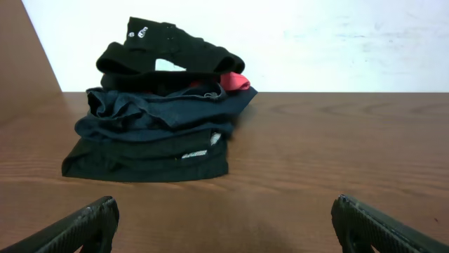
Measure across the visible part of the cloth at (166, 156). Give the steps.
True span ≈ 25.4 cm
Edge pixels: (62, 164), (225, 153)
Span in the image = √((225 − 62)² + (164 − 153)²) = 163 px
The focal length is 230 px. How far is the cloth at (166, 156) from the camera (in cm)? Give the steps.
Distance from the camera = focal length × true span / span in the image = 230 × 25.4 / 163 = 35.8 cm
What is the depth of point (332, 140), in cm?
41.4
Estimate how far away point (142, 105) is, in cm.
33.3
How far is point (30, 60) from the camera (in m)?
0.56
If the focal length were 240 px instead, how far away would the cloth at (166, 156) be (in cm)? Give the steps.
Distance from the camera = focal length × true span / span in the image = 240 × 25.4 / 163 = 37.4 cm
